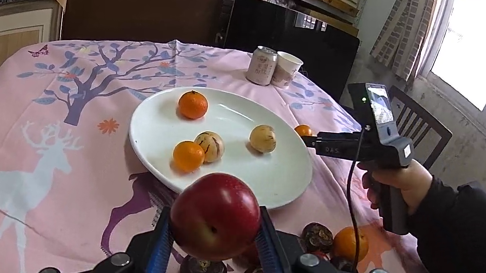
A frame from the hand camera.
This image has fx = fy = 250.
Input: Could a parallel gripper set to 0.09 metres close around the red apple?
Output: Yes.
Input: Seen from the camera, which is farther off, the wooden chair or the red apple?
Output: The wooden chair.
